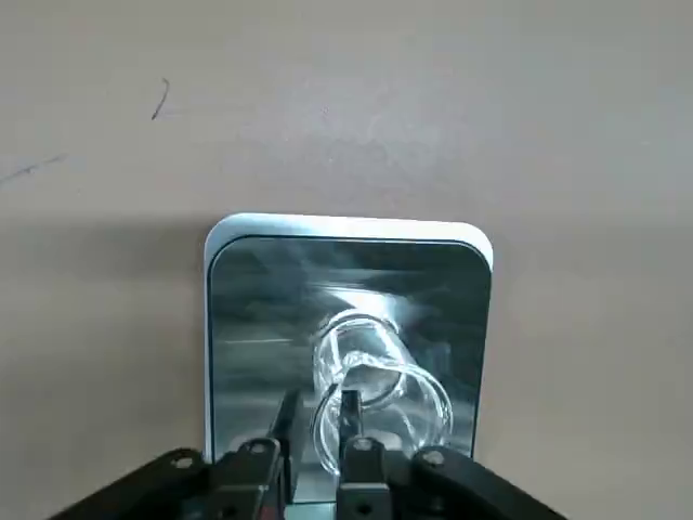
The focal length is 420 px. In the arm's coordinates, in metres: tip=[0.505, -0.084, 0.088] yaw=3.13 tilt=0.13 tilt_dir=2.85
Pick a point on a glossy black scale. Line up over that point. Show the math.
Glossy black scale: pixel (260, 303)
Spot straight below the gripper: (318, 359)
Error right in the image ~ -0.026 m
Error up in the image ~ 0.028 m
Image right, in the arm's axes = (cos(yaw), sin(yaw)) = (cos(3.13), sin(3.13)) = (-1.000, 0.012)
Image up, in the arm's axes = (-sin(yaw), cos(yaw)) = (-0.012, -1.000)
Move = error right * image right + error up * image up = -0.026 * (-1.000, 0.012) + 0.028 * (-0.012, -1.000) = (0.026, -0.028) m
New position = tip + move = (0.505, -0.084) + (0.026, -0.028) = (0.531, -0.112) m
Distance to move = sqrt(0.026**2 + (-0.028)**2) = 0.038 m
Lined up already (within 0.02 m)? 0.038 >= 0.02, so no
